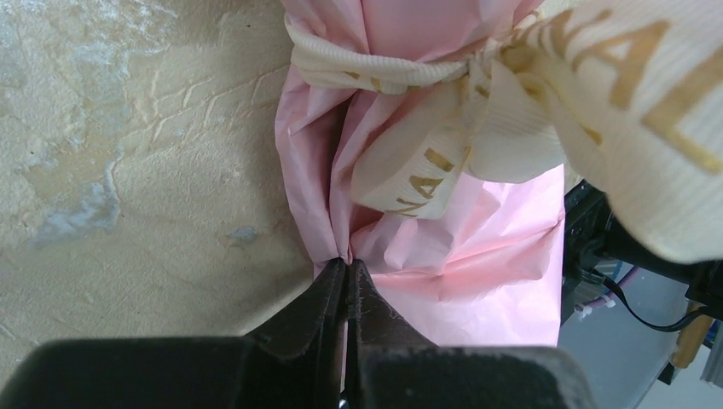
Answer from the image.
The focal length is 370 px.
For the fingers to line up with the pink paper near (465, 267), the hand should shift 5.1 centimetres right.
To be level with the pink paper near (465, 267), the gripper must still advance 0.5 centimetres.
